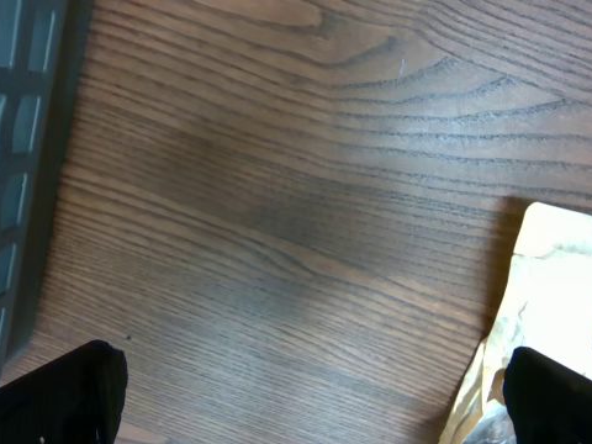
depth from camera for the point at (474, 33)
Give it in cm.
Relative to the camera, the point at (474, 33) sits at a depth of 20.1 centimeters.
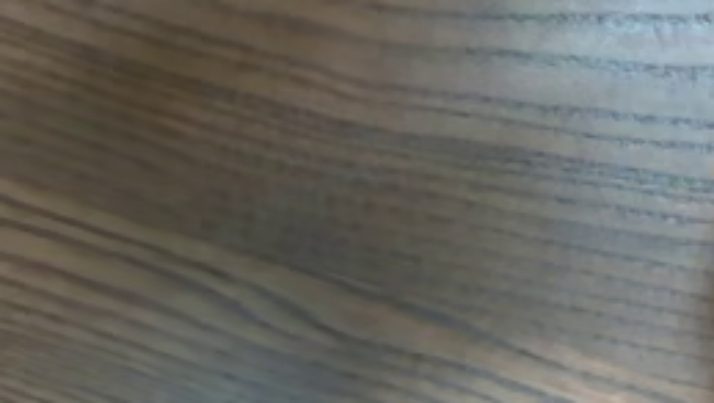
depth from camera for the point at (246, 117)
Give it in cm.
Relative to the camera, the point at (246, 117) sits at a depth of 22.9 centimeters.
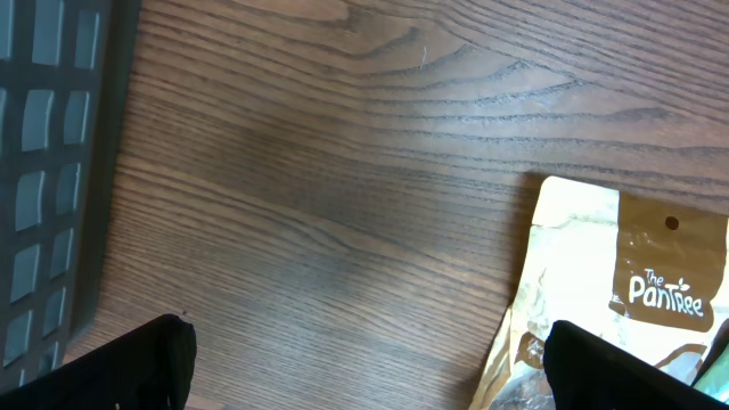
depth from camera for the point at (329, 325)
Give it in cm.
Relative to the camera, the point at (329, 325) sits at a depth of 25.3 centimeters.
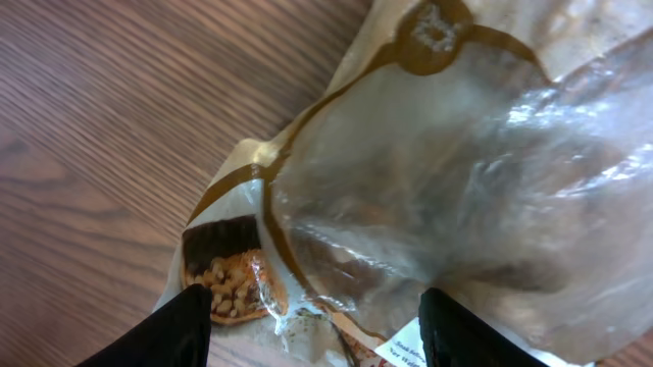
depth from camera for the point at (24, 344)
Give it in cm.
Relative to the camera, the point at (24, 344) sits at a depth of 20.8 centimeters.
